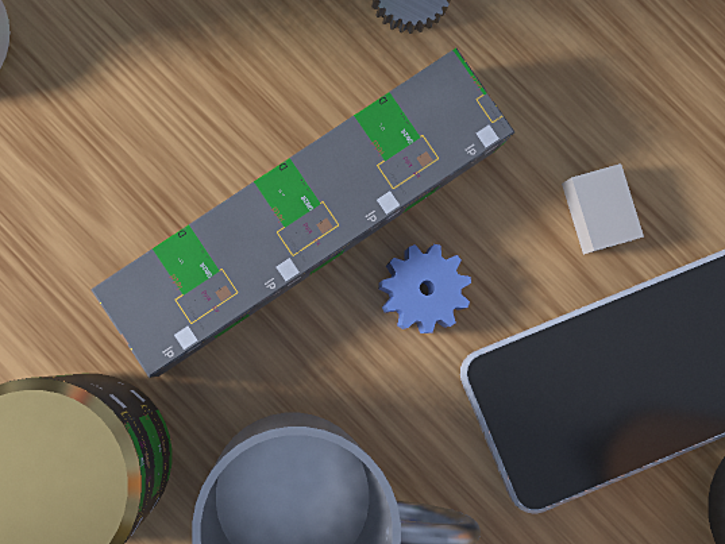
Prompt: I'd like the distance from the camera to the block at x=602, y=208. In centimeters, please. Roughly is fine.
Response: 45 centimeters.

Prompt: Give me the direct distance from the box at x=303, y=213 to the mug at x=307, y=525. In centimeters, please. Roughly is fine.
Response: 14 centimeters.

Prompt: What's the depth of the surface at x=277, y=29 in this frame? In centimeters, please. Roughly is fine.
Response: 46 centimeters.

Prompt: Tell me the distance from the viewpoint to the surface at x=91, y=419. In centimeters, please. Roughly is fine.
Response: 33 centimeters.

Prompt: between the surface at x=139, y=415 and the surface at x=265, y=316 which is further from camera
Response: The surface at x=265, y=316.

